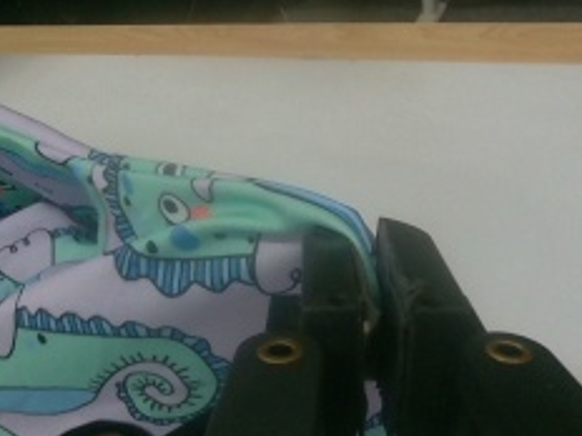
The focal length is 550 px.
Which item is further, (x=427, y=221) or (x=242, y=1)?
(x=242, y=1)

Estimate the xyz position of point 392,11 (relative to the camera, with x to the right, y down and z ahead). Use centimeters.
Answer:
(34.3, -69.6, 184.6)

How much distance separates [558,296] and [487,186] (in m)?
0.08

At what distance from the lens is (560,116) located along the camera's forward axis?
1.047 feet

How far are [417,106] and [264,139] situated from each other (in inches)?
4.02

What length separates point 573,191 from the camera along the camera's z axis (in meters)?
0.27

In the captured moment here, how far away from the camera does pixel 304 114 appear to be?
37.4 centimetres

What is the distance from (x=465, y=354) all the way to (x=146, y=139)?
35.1cm

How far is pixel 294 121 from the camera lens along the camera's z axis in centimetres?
37.0

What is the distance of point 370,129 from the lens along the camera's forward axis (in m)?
0.35

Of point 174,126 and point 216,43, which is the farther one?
point 216,43

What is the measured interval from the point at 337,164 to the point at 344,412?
258 mm

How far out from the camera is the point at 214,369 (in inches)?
5.87

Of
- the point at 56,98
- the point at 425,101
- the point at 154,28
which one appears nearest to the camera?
the point at 425,101

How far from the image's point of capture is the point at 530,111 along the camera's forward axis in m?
0.33

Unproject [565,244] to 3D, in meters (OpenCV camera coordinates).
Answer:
(0.130, 0.012, 0.252)

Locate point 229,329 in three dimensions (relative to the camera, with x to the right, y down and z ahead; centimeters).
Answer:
(-1.6, 2.9, 14.3)

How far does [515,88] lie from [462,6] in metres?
1.60

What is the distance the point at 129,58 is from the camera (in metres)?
0.49

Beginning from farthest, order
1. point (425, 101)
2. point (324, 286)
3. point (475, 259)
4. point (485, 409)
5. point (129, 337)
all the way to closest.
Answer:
point (425, 101) > point (475, 259) > point (129, 337) > point (324, 286) > point (485, 409)

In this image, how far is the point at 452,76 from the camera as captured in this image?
1.223 feet

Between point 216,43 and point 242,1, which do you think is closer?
point 216,43
